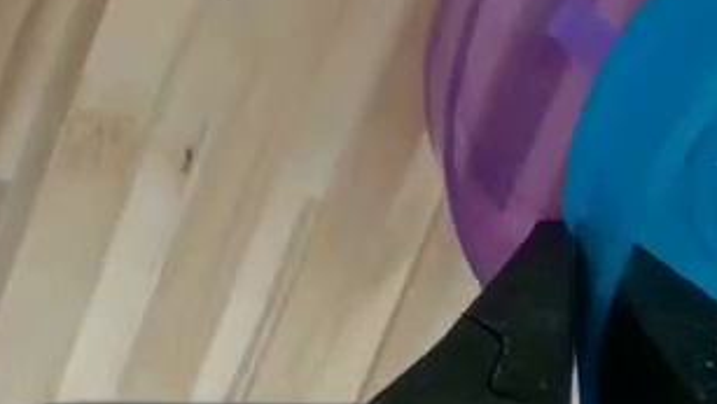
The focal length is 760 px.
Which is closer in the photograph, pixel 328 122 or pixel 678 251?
pixel 678 251

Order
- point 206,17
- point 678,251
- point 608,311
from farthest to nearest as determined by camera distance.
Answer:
point 206,17, point 678,251, point 608,311

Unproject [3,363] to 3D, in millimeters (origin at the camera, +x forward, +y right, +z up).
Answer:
(161, -65, -29)

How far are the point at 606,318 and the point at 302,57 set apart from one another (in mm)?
90

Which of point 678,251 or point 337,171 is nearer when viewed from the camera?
point 678,251

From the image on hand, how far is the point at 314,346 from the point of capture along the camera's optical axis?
0.175 m

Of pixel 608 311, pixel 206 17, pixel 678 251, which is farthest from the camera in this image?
pixel 206 17

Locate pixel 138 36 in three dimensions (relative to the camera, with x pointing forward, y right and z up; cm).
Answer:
(14.6, -3.9, 3.0)

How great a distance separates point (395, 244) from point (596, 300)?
0.086 meters

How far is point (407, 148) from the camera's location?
0.539 ft

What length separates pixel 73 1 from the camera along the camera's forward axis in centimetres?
14.2

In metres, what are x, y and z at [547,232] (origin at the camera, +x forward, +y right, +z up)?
(0.098, 0.025, -0.004)

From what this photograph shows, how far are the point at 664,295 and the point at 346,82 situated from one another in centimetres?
9.3

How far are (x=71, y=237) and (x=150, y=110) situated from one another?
0.028 m

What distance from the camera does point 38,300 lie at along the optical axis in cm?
15.8

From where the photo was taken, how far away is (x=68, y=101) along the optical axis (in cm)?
14.8

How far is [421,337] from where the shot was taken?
18.1 centimetres

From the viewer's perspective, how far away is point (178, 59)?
0.149 m

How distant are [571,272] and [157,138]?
3.63 inches

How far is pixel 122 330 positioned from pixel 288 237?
3.6 cm

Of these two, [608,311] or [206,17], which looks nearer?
[608,311]

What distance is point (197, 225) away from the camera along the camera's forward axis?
0.160m

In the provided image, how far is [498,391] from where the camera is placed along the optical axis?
6.2cm
